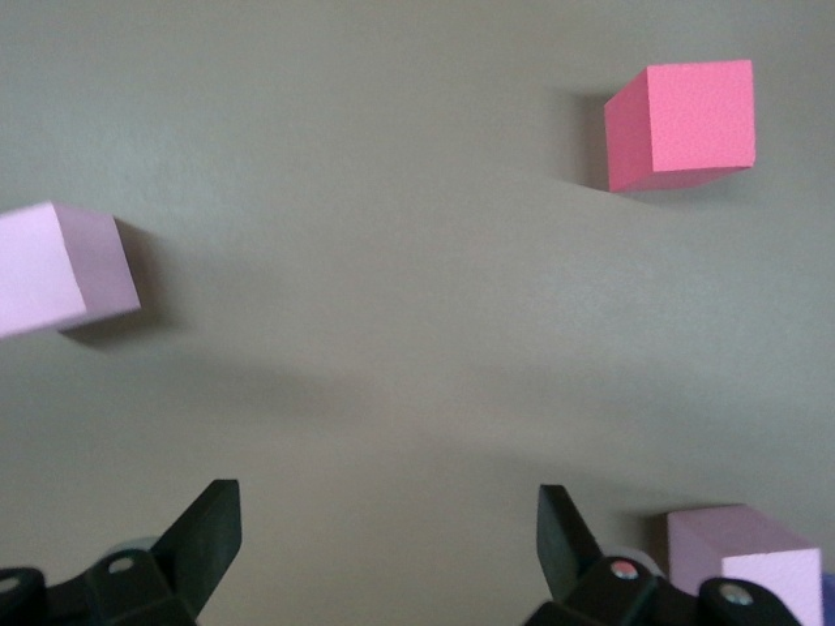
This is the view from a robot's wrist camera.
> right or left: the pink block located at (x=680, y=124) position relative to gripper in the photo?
right
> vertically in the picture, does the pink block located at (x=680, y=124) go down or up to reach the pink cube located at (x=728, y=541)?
down
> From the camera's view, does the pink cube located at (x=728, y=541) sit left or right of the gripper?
right
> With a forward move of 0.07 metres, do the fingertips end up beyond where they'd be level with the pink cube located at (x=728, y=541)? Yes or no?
No.
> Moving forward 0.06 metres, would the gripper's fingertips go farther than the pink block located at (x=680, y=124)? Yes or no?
No.
